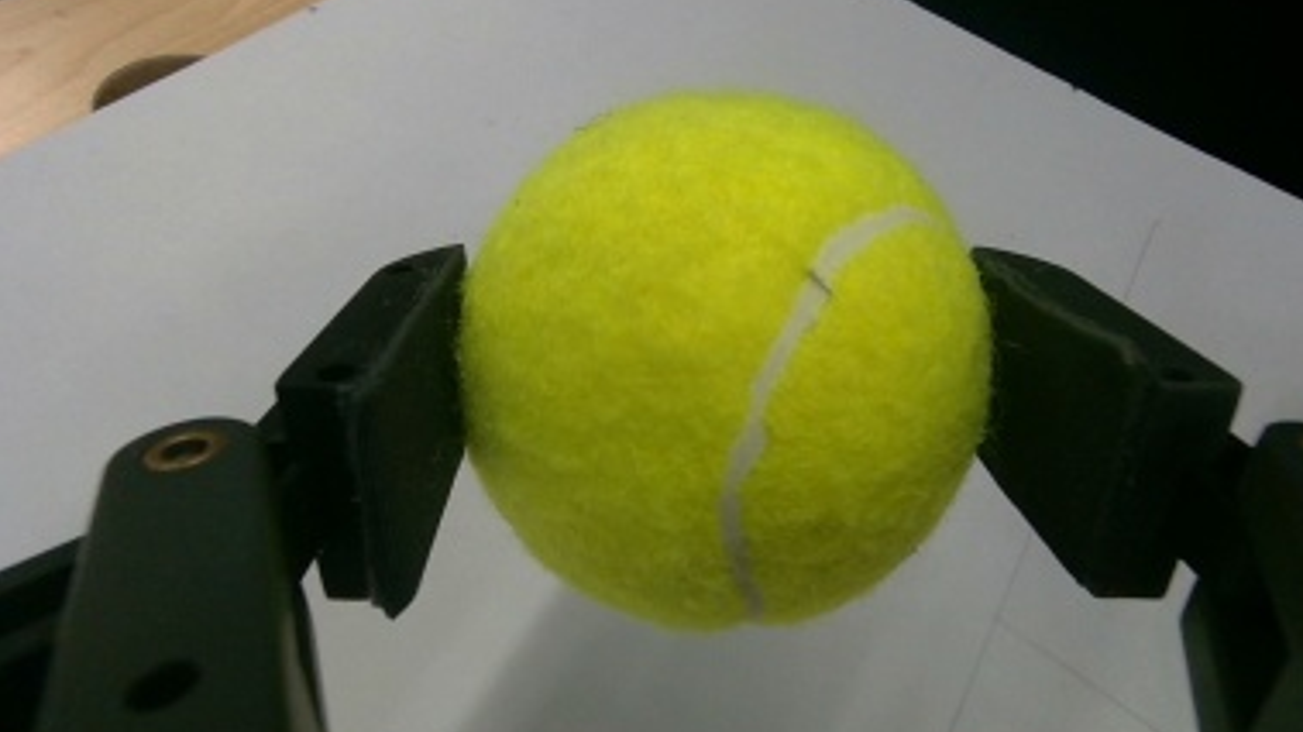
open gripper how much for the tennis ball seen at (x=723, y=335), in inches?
About 2.2 inches across.
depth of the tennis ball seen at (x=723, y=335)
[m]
Close to 0.062 metres.
